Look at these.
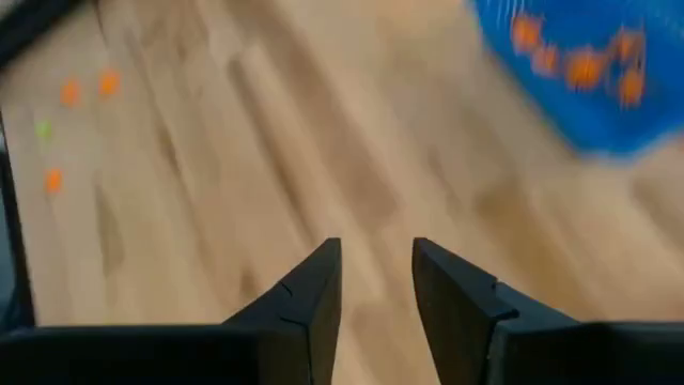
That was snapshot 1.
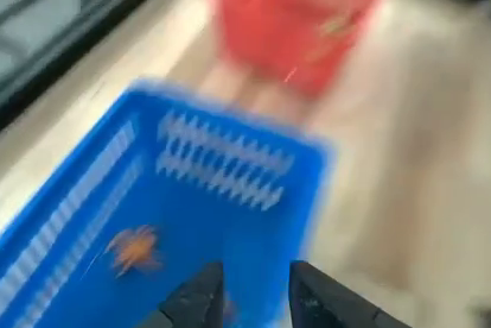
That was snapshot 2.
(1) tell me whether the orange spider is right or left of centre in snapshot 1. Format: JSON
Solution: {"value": "right"}
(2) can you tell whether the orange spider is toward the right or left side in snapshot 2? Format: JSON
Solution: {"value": "left"}
